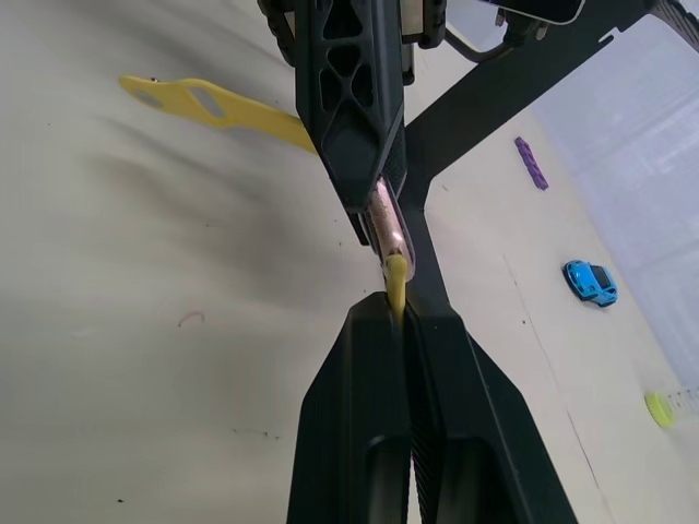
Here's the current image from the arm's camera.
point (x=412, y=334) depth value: 7.7 cm
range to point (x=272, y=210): 20.7 cm
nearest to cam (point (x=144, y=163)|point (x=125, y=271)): Point (x=125, y=271)
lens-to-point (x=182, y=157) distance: 18.6 cm
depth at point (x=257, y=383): 15.6 cm
